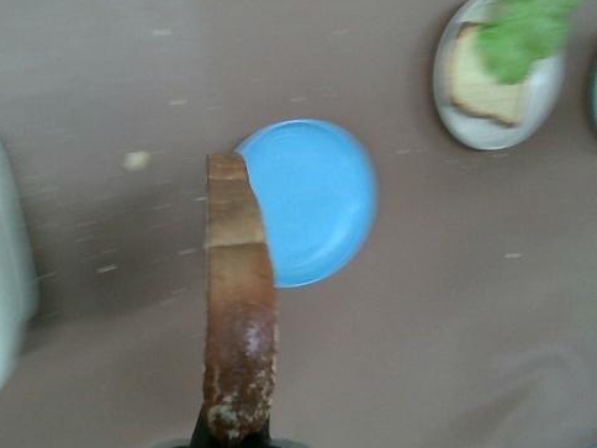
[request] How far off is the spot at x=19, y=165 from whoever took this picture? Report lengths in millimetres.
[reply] Depth: 454 millimetres.
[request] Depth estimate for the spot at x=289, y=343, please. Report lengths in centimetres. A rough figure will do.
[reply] 63 centimetres from the camera.
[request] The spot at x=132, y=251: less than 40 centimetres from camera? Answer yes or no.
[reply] No.
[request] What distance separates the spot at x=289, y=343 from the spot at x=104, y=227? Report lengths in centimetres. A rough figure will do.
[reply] Roughly 28 centimetres in a straight line.
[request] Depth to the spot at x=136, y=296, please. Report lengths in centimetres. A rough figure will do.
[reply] That's 53 centimetres.
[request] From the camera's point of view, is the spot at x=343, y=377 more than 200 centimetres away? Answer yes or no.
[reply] No.
